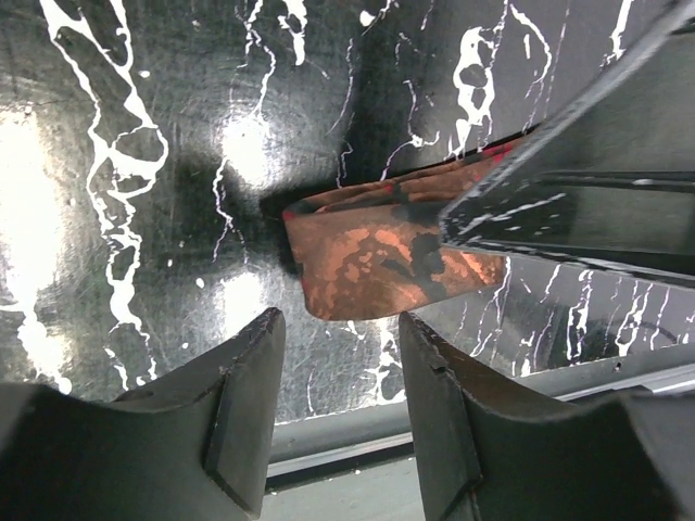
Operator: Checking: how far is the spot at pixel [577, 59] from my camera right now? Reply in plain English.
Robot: About 23 centimeters.
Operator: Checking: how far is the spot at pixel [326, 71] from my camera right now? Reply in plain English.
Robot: About 18 centimeters.
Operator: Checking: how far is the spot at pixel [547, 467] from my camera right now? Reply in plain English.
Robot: About 5 centimeters.
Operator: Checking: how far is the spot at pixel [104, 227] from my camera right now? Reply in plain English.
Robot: About 16 centimeters.
